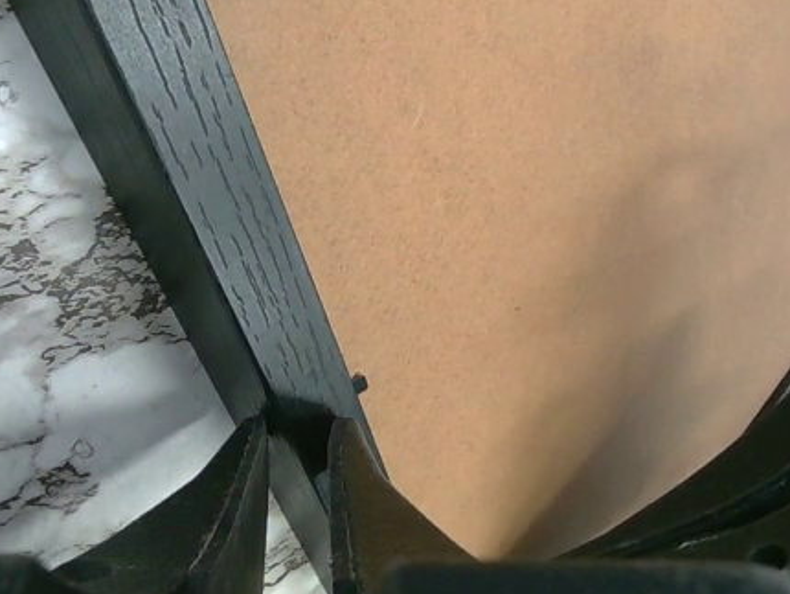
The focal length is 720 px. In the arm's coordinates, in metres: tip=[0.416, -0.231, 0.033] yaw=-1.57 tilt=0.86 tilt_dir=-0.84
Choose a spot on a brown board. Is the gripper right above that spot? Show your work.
Brown board: at (553, 118)
Where the gripper would land: (297, 434)
Offset right in the picture ≈ 0.090 m
Offset up in the picture ≈ 0.060 m
Picture right, in the arm's axes = (cos(yaw), sin(yaw)) = (cos(-1.57), sin(-1.57)) = (0.001, -1.000)
Picture up, in the arm's axes = (-sin(yaw), cos(yaw)) = (1.000, 0.001)
Move = offset right × picture right + offset up × picture up = 0.090 × (0.001, -1.000) + 0.060 × (1.000, 0.001) = (0.060, -0.090) m
New position = tip + move = (0.416, -0.231) + (0.060, -0.090) = (0.476, -0.321) m
Distance to move = √(0.060² + (-0.090)²) = 0.108 m
Lined up (within 0.02 m)? 0.108 ≥ 0.02, so no
